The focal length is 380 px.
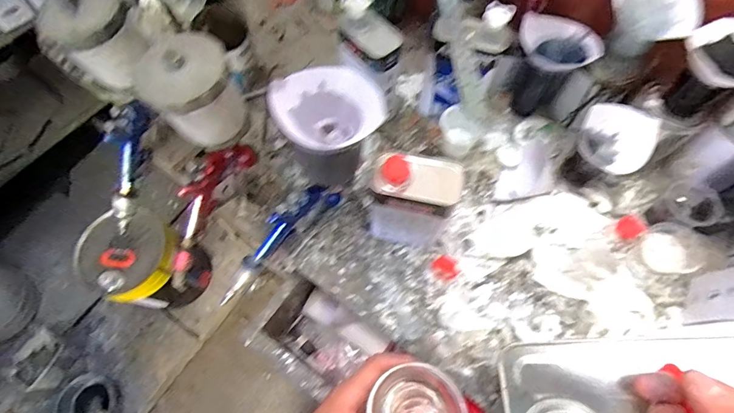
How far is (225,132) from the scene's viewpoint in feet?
1.596

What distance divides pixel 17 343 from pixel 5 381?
14.8 centimetres

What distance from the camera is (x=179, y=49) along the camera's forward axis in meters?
0.416

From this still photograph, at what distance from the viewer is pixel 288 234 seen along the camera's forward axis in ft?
2.032

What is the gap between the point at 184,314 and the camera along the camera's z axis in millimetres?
1328

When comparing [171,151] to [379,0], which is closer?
[171,151]

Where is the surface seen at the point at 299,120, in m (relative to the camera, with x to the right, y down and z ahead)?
(-0.083, -0.107, 0.468)

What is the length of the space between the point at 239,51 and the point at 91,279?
91.0 centimetres

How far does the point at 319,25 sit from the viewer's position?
818 mm

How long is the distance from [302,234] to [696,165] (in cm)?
67.1

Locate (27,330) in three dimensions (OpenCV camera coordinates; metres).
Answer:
(-1.197, 0.436, 1.334)

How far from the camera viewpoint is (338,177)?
510 millimetres

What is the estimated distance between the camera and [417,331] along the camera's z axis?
1.902ft

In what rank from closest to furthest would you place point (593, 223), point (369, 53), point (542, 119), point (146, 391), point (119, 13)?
point (119, 13), point (369, 53), point (593, 223), point (542, 119), point (146, 391)

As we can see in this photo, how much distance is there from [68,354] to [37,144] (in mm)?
725

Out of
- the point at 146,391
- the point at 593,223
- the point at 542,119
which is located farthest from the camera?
the point at 146,391

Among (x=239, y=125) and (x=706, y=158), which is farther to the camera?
(x=706, y=158)

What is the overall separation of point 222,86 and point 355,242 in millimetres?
321

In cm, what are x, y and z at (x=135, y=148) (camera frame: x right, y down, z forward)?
(-37.6, -9.4, 61.5)

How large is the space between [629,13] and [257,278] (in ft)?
4.184

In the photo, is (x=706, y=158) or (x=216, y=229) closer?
(x=706, y=158)

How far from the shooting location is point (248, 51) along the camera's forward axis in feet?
2.133

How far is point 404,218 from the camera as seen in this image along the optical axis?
1.749 feet
